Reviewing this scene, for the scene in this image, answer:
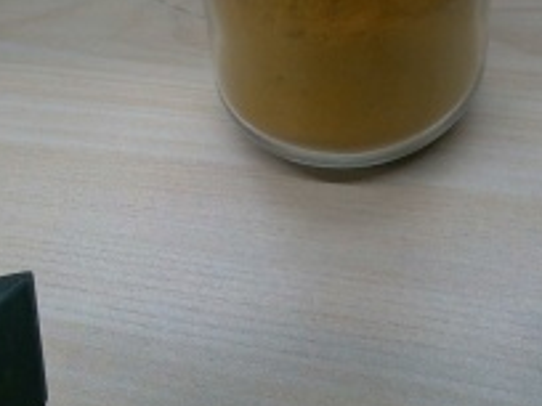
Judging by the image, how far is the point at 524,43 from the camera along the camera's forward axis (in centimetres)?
22.4

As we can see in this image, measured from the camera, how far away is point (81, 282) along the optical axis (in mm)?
181

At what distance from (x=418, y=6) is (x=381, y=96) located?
0.027 metres

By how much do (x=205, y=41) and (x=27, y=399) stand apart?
196 mm

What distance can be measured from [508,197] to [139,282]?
11.7cm

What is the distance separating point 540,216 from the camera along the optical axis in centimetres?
17.3

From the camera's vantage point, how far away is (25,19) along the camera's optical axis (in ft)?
0.947

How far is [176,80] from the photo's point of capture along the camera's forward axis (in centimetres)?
23.9

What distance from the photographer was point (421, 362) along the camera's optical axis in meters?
0.149

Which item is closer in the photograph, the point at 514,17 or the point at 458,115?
the point at 458,115

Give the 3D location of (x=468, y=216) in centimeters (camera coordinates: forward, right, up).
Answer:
(17.7, 6.0, -0.4)

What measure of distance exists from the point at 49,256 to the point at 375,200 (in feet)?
0.356

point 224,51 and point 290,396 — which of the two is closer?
point 290,396

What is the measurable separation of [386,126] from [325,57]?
0.030 metres

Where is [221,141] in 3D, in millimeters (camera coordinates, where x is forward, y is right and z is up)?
(213, -18, 22)

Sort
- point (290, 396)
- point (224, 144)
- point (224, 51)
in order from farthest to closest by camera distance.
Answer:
point (224, 144)
point (224, 51)
point (290, 396)

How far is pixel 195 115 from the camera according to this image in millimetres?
224

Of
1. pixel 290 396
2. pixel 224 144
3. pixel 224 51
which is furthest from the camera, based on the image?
pixel 224 144

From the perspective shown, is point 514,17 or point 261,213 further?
point 514,17

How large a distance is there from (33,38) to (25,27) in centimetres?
1.3

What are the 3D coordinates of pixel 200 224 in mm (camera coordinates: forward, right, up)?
(189, -23, -7)

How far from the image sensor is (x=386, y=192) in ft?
0.616

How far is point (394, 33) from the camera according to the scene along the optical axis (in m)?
0.158
